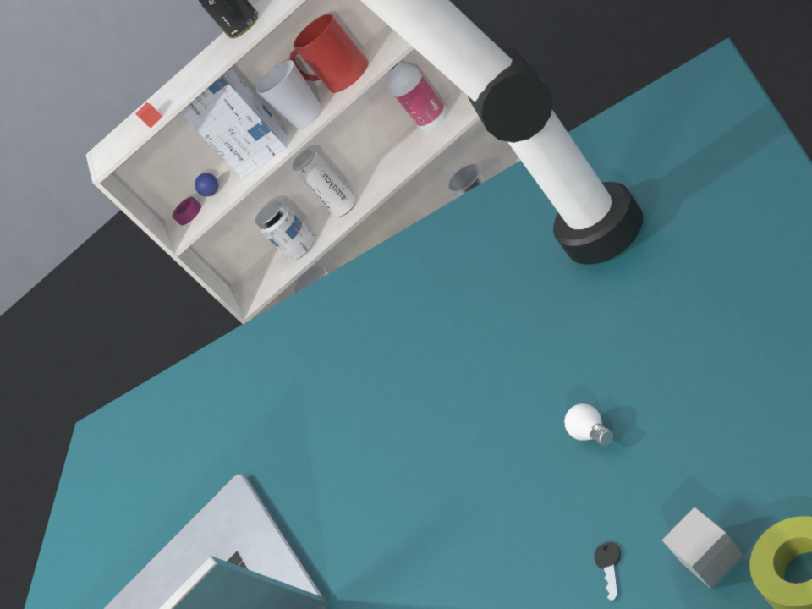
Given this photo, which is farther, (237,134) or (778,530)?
(237,134)

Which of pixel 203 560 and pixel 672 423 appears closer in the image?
pixel 672 423

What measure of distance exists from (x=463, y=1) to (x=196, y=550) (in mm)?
2533

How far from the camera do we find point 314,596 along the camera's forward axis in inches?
33.97

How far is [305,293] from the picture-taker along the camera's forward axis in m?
1.267

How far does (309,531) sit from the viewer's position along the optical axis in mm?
972

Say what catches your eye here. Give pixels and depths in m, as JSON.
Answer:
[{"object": "bulb", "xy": [587, 425], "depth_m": 0.821}, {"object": "key", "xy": [608, 565], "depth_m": 0.749}]

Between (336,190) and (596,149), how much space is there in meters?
0.876

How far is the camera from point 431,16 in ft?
2.707

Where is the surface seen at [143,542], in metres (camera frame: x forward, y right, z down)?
(1.124, -0.285, 0.258)

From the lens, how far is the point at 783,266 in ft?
2.753

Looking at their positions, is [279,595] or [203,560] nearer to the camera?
[279,595]

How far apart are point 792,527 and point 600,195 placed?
0.383 meters

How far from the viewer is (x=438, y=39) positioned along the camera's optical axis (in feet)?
2.741

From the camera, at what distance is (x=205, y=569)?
69.5cm

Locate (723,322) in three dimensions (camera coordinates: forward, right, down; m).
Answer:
(0.838, 0.257, 0.015)

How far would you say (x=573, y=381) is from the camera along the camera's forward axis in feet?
2.939

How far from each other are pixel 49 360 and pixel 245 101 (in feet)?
6.109
